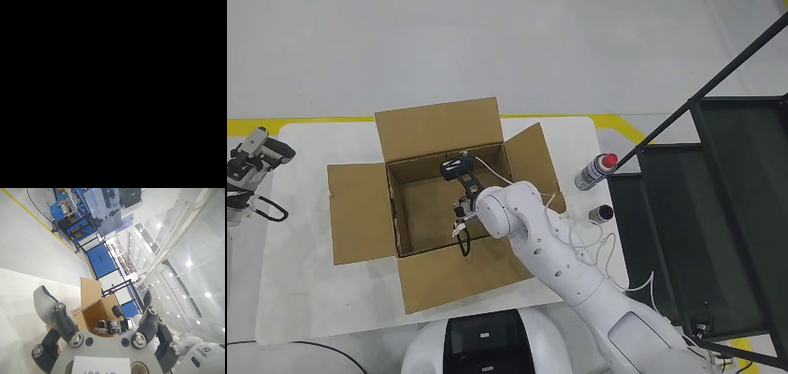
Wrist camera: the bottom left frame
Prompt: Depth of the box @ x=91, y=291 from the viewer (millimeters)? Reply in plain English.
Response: Looking through the camera, the box @ x=91, y=291 is about 385 millimeters away.

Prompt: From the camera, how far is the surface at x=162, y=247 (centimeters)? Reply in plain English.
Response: The surface at x=162, y=247 appears at a camera distance of 435.2 centimeters.

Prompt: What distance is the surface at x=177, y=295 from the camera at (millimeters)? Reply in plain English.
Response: The camera sees the surface at x=177, y=295 at a depth of 5120 millimeters.

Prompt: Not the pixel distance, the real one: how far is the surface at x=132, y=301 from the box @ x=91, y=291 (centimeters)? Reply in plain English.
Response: The estimated distance from the box @ x=91, y=291 to the surface at x=132, y=301 is 294.9 centimeters.

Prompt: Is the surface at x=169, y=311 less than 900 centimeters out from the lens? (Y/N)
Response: Y.

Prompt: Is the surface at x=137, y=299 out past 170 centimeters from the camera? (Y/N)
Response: N.

